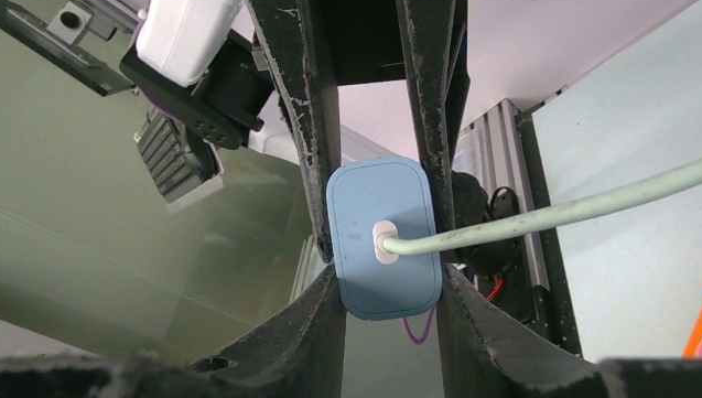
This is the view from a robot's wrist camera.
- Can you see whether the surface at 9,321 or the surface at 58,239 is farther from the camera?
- the surface at 9,321
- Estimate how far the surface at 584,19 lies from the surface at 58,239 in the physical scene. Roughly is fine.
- 1.5 m
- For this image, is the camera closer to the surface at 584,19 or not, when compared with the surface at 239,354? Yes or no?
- no
